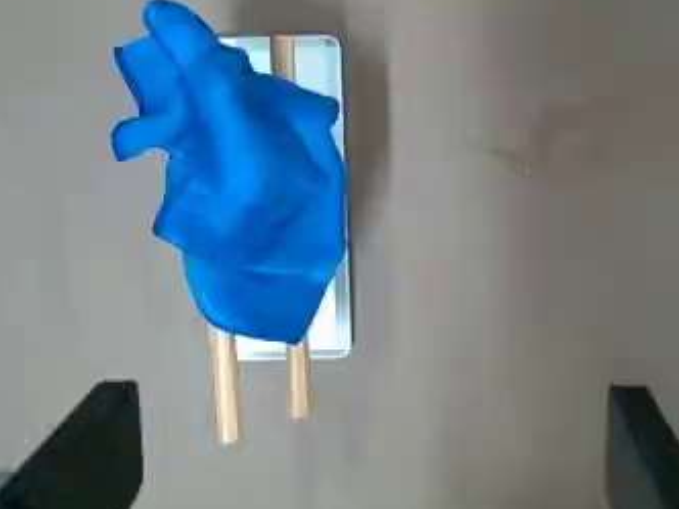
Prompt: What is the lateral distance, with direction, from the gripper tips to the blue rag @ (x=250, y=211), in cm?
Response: 8.5 cm left

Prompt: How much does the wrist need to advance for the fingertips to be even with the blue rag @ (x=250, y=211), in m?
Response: 0.257 m

